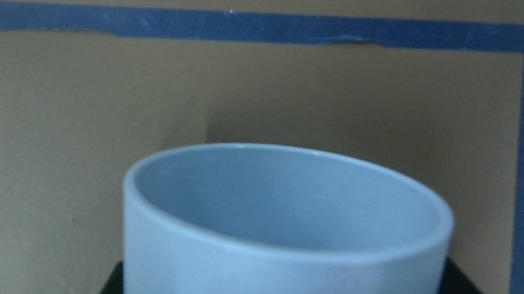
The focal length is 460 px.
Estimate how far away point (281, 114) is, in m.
0.16
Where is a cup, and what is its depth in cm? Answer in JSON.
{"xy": [247, 264], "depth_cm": 9.2}
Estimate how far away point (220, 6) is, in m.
0.15
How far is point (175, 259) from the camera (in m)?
0.10
